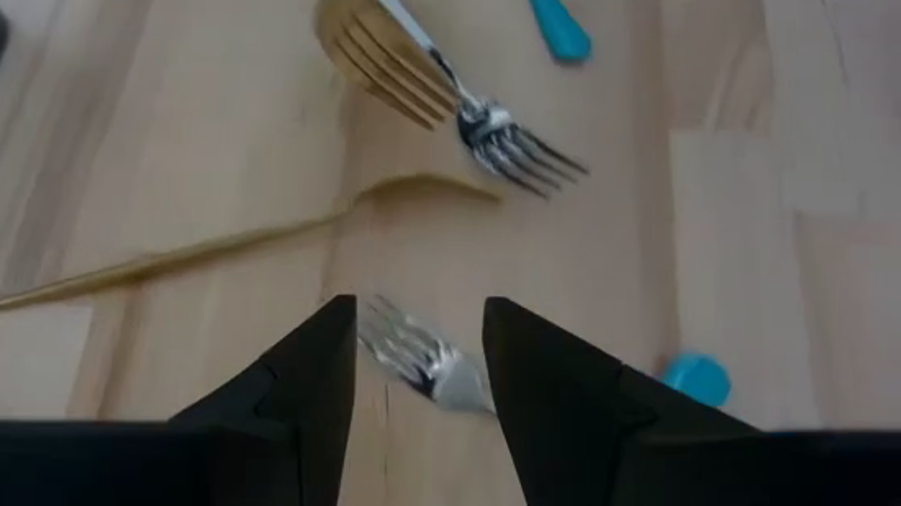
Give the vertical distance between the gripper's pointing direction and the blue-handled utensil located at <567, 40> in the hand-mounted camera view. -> Jog 0.056 metres up.
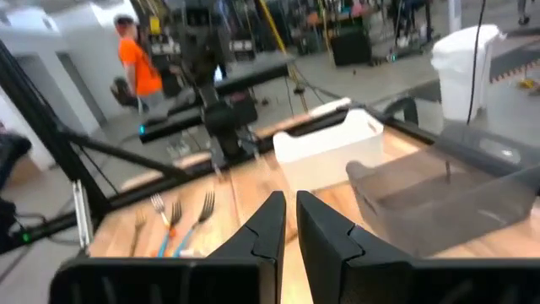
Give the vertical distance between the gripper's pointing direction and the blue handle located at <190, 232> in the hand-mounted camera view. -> Jog 0.260 metres down.
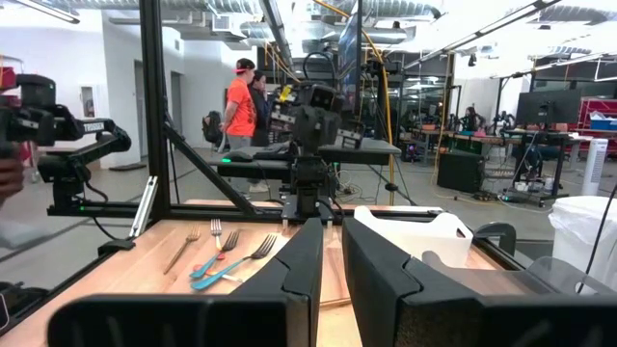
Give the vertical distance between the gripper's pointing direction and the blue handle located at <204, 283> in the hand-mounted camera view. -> Jog 0.267 metres down.
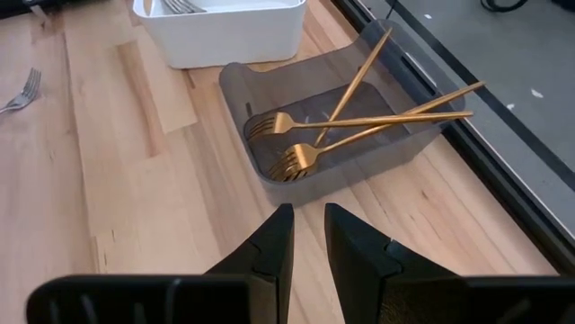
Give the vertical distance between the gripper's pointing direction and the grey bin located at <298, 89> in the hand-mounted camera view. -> Jog 0.018 metres up.
